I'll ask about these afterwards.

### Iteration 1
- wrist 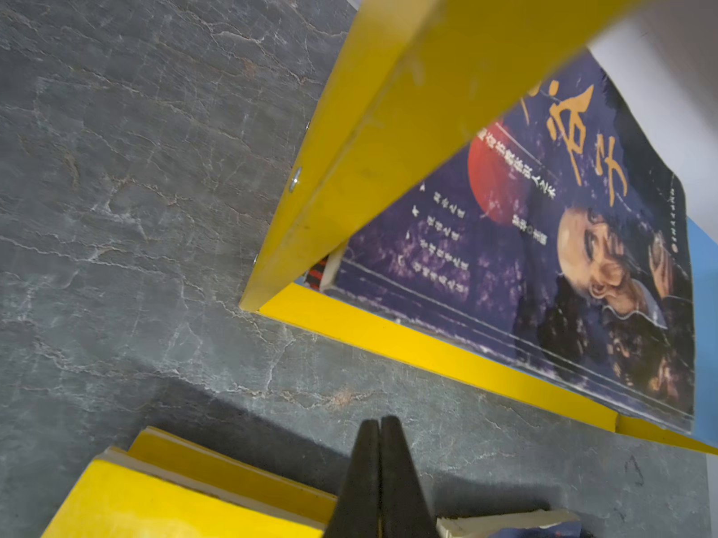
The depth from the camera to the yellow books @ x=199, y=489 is 169mm.

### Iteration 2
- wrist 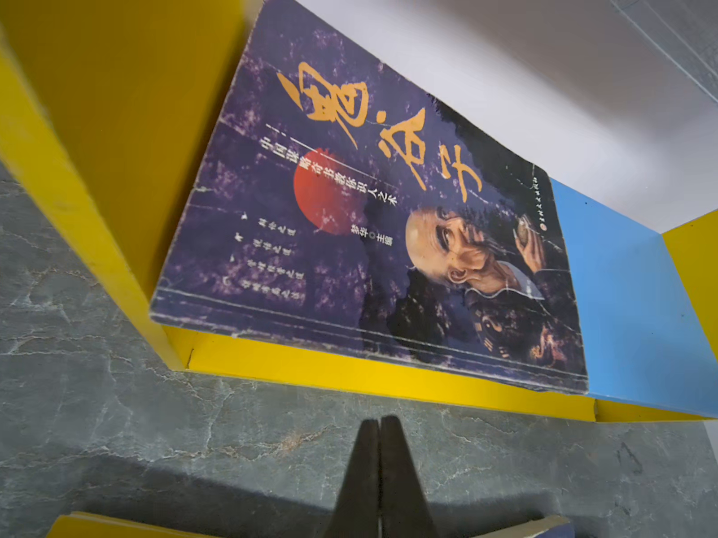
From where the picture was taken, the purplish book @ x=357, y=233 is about 140mm away.
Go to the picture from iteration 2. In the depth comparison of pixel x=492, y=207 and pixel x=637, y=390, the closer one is pixel x=492, y=207.
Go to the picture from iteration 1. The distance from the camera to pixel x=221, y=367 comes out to 225mm.
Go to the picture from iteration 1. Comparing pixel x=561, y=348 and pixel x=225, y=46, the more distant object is pixel x=225, y=46.
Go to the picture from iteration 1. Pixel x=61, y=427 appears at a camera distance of 187mm.
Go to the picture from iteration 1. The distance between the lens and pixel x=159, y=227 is 226mm.
